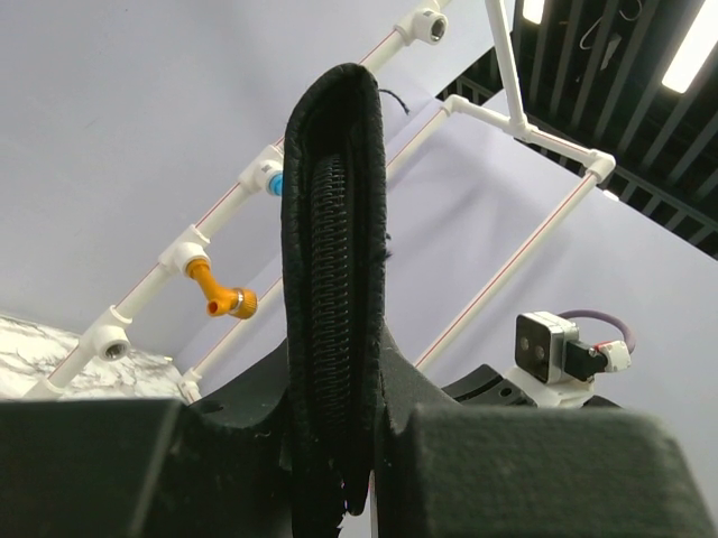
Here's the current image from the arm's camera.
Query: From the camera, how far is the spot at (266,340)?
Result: 103.0 cm
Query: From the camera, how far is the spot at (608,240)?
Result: 86.7 cm
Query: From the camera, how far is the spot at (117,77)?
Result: 60.2 cm
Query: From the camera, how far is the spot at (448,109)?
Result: 100.1 cm
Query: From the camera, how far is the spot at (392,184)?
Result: 106.1 cm
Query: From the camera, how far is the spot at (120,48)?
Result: 58.4 cm
